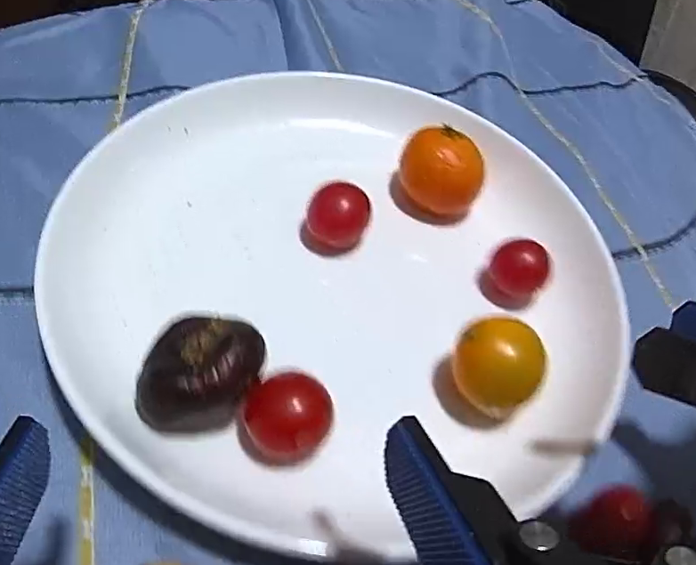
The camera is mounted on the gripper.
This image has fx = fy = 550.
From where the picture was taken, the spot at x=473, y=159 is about 26.4 centimeters away.
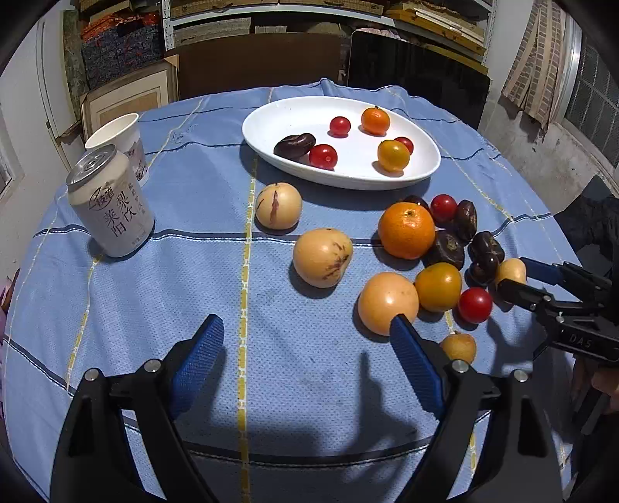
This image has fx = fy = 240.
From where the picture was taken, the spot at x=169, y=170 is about 25.0 centimeters away.
